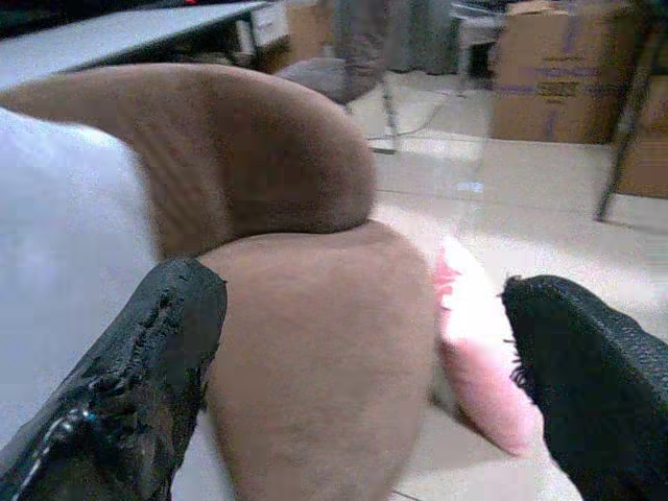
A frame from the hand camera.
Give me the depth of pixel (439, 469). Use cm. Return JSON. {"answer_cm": 79.2}
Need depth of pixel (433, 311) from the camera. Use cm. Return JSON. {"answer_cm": 66.6}
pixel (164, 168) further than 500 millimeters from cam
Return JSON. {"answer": true}
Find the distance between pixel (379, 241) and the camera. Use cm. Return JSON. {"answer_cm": 80.1}
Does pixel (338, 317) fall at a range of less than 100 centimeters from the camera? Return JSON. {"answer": true}
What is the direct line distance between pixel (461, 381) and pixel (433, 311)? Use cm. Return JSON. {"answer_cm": 15.0}
